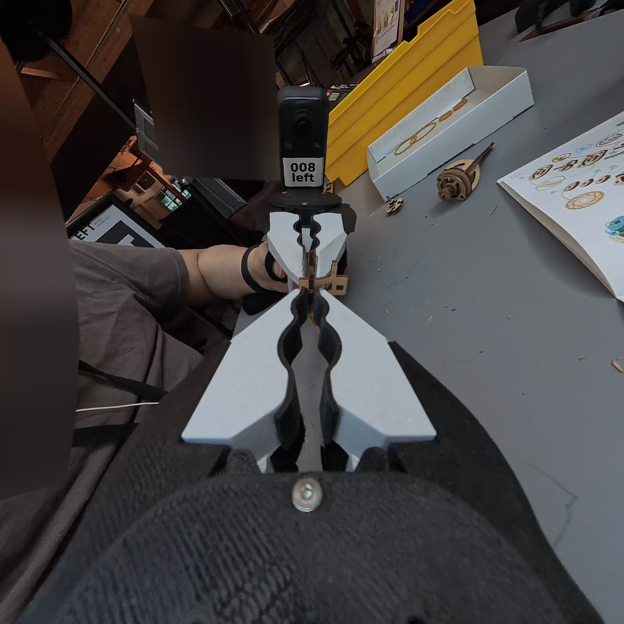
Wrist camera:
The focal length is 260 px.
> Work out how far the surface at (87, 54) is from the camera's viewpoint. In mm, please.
Close to 3578 mm.
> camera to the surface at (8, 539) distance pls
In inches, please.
Roughly 7.0 in.
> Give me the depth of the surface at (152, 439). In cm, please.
Close to 6.4 cm.
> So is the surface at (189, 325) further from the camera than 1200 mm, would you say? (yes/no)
Yes
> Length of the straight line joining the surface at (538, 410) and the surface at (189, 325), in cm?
About 276.2 cm.
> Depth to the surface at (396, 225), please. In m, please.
It's 0.296 m away.
